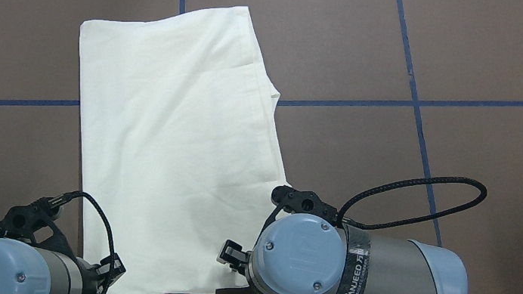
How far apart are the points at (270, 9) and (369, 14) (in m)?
0.181
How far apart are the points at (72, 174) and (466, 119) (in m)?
0.665
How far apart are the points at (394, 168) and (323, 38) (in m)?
0.265
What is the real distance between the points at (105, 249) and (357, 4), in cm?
63.4
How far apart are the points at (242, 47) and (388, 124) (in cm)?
28.2
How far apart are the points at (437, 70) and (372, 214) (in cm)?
30.2
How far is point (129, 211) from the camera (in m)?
0.817
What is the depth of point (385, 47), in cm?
94.3
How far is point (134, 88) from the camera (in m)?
0.894
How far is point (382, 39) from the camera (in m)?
0.949
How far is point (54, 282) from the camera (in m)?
0.474
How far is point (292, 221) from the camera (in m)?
0.480
